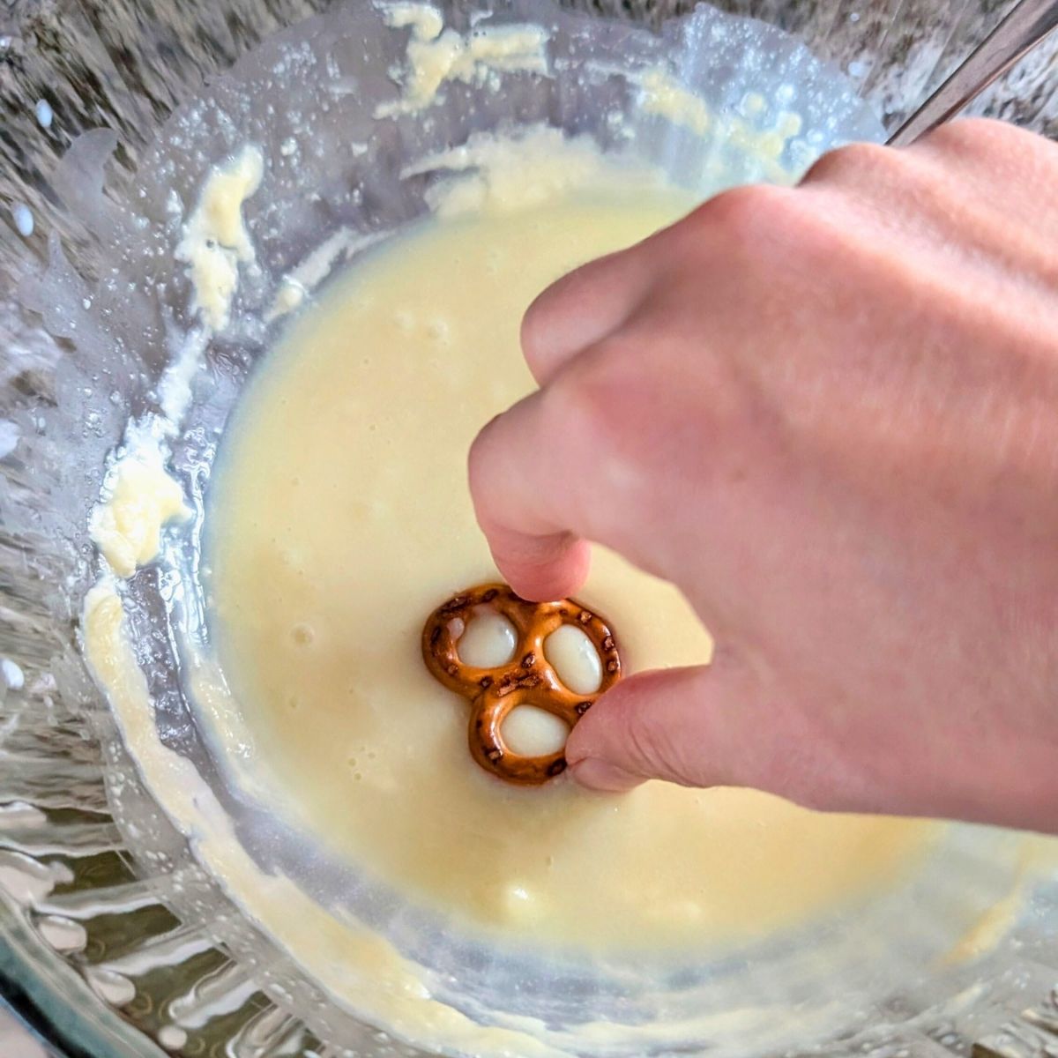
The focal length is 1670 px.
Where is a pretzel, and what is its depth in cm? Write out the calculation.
Pixel: (515, 673)
Edge pixels: (486, 584), (547, 778)
Size in the image = sqrt((547 - 486)**2 + (778 - 584)**2) = 203 px
Real size ~ 4.2 cm
Depth = focal length * real size / size in the image = 1670 * 4.2 / 203 = 34.6 cm
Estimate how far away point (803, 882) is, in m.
0.347
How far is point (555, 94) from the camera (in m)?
0.413
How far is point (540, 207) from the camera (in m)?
0.414
